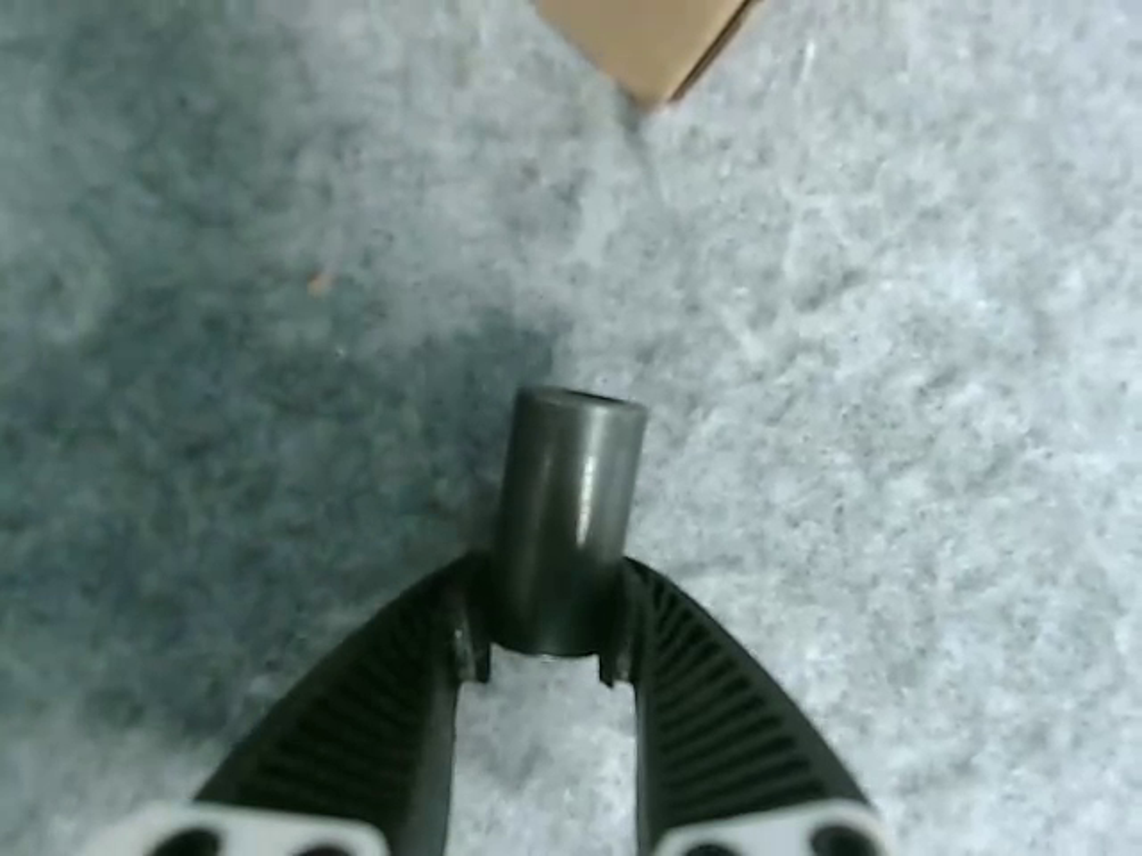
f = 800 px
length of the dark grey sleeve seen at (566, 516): 3.7 centimetres
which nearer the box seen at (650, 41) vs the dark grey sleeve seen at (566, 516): the dark grey sleeve
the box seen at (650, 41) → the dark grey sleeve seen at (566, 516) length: 7.9 centimetres
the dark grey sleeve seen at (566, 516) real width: 1.8 centimetres
